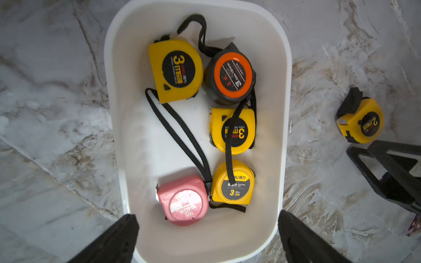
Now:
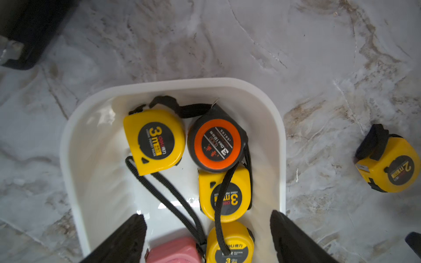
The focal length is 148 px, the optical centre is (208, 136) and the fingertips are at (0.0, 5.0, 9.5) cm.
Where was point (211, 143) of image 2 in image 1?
[227, 73]
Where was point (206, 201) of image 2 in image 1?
[218, 133]
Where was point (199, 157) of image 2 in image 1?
[217, 85]
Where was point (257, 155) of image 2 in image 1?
[262, 96]
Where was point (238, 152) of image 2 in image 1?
[249, 85]
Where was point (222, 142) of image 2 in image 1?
[236, 75]
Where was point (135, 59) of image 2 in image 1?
out of view
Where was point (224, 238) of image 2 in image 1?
[232, 166]
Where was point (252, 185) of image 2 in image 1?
[256, 124]
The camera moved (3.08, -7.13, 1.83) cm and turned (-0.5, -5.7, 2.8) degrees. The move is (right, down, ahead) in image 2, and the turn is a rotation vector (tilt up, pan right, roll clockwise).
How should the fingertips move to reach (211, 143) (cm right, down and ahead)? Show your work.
In image 1: (227, 73)
Lens distortion: small
With the camera's turn undone = (227, 73) rotated by (0.5, 5.7, -2.8) degrees = (239, 69)
Disparity in y = 69 - 143 = -74 px
Pixels from centre = 69 - 136 = -67 px
Depth = (focal length * move down - pixels from centre * move ahead) / disparity = (148 * (-7.13) - (-67) * 1.83) / (-74) = (-1055.24 - (-122.61)) / (-74) = -932.63 / (-74) = 12.6 cm
Right of the camera = (x - centre x) * depth / focal length = (211 - 208) * 12.6 / 148 = 0.3 cm
Down from the camera = (y - centre y) * depth / focal length = (143 - 136) * 12.6 / 148 = 0.6 cm
From the fingertips = (right, down, depth) - fingertips = (0.3, 0.6, 12.6) - (0.0, 5.0, 9.5) = (0.3, -4.4, 3.1) cm
Between the fingers? no
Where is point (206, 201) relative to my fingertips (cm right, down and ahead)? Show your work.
In image 1: (218, 133)
Lens distortion: small
With the camera's turn undone = (218, 133) rotated by (0.5, 5.7, -2.8) degrees = (233, 131)
Disparity in y = 131 - 201 = -70 px
Pixels from centre = 131 - 136 = -5 px
Depth = (focal length * move down - pixels from centre * move ahead) / disparity = (148 * (-7.13) - (-5) * 1.83) / (-70) = (-1055.24 - (-9.15)) / (-70) = -1046.09 / (-70) = 14.9 cm
Right of the camera ~ -0.1 cm
Down from the camera ~ 6.2 cm
From the fingertips = (right, down, depth) - fingertips = (-0.1, 6.2, 14.9) - (0.0, 5.0, 9.5) = (-0.1, 1.2, 5.4) cm
Between the fingers? no
